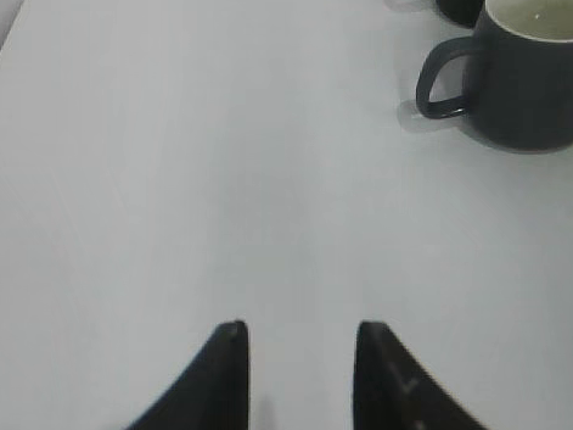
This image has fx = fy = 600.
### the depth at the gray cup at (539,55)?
339 millimeters

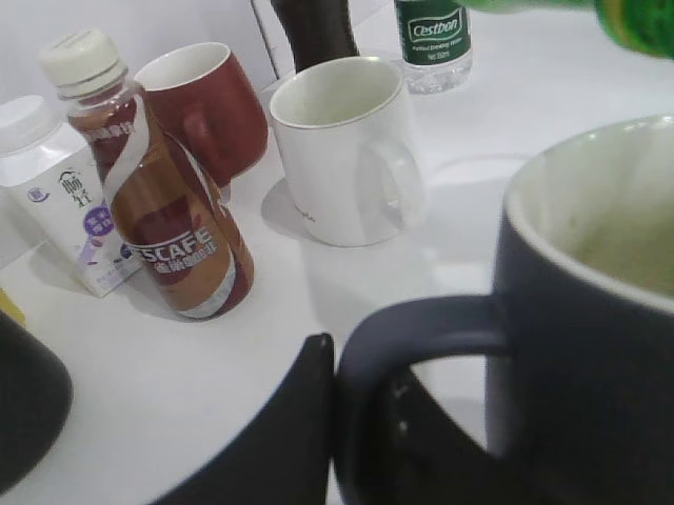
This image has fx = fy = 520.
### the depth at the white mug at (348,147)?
277 millimeters

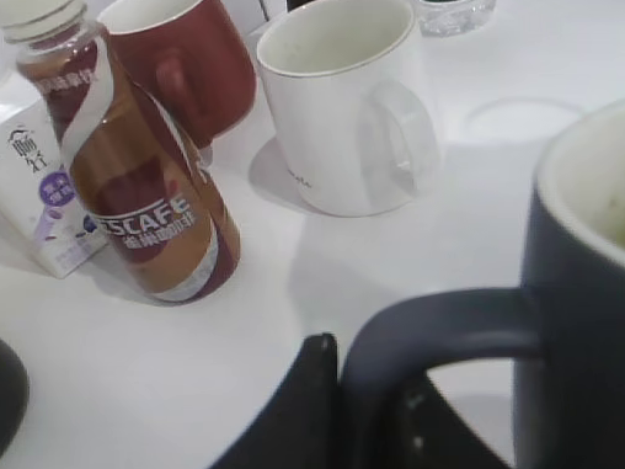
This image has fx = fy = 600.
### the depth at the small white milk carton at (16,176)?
312 millimeters

